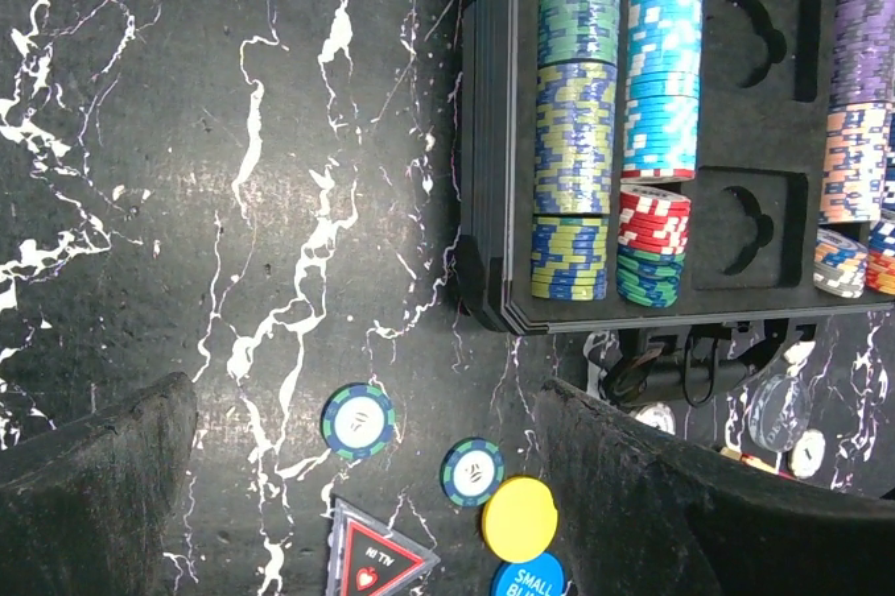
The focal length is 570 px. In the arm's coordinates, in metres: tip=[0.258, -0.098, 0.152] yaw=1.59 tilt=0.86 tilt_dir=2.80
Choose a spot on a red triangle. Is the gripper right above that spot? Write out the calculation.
Red triangle: at (357, 528)
Spot straight below the gripper: (259, 335)
Error right in the image ≈ 0.047 m
Error up in the image ≈ -0.103 m
Image right, in the arm's axes = (cos(yaw), sin(yaw)) = (cos(1.59), sin(1.59)) = (-0.019, 1.000)
Image up, in the arm's axes = (-sin(yaw), cos(yaw)) = (-1.000, -0.019)
Move = error right · image right + error up · image up = 0.047 · (-0.019, 1.000) + (-0.103) · (-1.000, -0.019) = (0.102, 0.049) m
Target = tip + move = (0.258, -0.098) + (0.102, 0.049) = (0.360, -0.049) m
Distance to move = √(0.102² + 0.049²) = 0.113 m
Lined up (within 0.02 m)? 0.113 ≥ 0.02, so no
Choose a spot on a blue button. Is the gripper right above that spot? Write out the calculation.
Blue button: at (528, 583)
Spot straight below the gripper: (259, 335)
Error right in the image ≈ 0.161 m
Error up in the image ≈ -0.161 m
Image right, in the arm's axes = (cos(yaw), sin(yaw)) = (cos(1.59), sin(1.59)) = (-0.019, 1.000)
Image up, in the arm's axes = (-sin(yaw), cos(yaw)) = (-1.000, -0.019)
Move = error right · image right + error up · image up = 0.161 · (-0.019, 1.000) + (-0.161) · (-1.000, -0.019) = (0.158, 0.164) m
Target = tip + move = (0.258, -0.098) + (0.158, 0.164) = (0.416, 0.066) m
Distance to move = √(0.158² + 0.164²) = 0.228 m
Lined up (within 0.02 m)? 0.228 ≥ 0.02, so no
